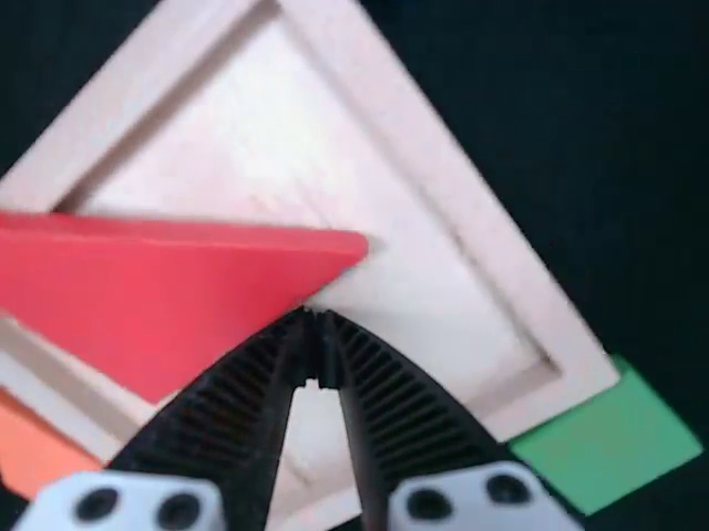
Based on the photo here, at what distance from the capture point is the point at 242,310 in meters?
0.116

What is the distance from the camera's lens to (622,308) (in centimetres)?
12.8

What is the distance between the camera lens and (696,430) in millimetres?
146

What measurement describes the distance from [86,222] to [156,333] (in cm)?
3.0

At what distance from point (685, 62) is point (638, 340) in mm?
69

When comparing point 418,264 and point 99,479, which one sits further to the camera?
point 418,264

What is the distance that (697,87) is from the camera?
0.105 metres

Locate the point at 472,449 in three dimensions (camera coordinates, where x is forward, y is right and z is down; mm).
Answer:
(84, 21, 32)

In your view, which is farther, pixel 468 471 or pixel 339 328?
pixel 339 328

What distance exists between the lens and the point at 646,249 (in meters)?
0.121

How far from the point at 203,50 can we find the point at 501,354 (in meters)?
0.096

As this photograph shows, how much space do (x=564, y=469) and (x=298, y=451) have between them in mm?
71

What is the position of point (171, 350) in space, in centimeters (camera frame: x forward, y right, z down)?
(12.2, -4.3, 2.2)

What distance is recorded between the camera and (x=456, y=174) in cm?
10.1

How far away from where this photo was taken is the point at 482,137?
4.35 inches

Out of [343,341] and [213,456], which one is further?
[343,341]

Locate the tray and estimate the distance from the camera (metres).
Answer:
(443,195), 0.103 metres

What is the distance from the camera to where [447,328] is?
0.125 m
